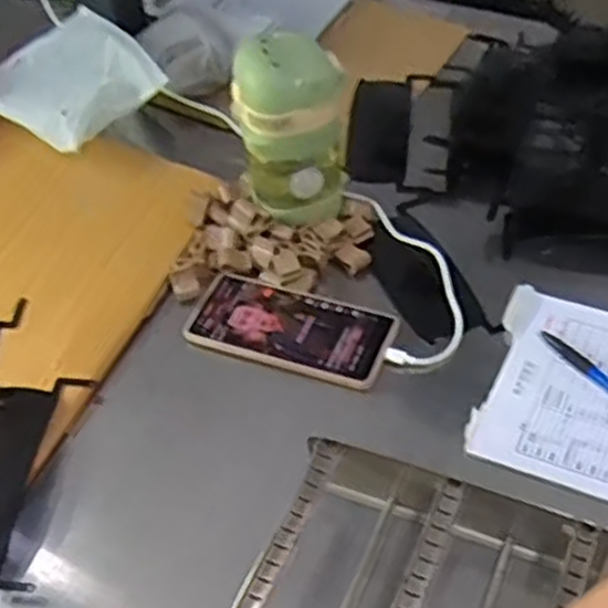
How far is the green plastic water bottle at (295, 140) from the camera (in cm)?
71.5
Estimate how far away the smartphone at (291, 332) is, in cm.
69.8
